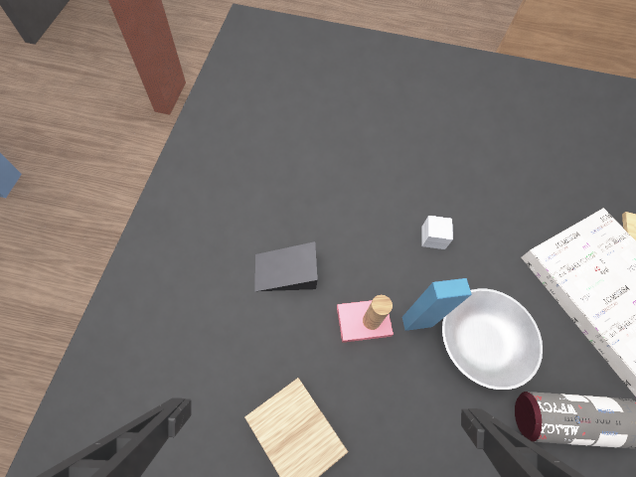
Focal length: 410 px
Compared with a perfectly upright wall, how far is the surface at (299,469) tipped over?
around 90 deg

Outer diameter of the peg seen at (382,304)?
around 2.4 centimetres

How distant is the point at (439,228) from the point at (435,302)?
around 16.9 centimetres

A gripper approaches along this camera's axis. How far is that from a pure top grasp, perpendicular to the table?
around 27 deg

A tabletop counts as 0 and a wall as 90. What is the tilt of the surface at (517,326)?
around 46 deg

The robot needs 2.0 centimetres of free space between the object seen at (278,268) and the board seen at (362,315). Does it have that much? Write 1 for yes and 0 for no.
1

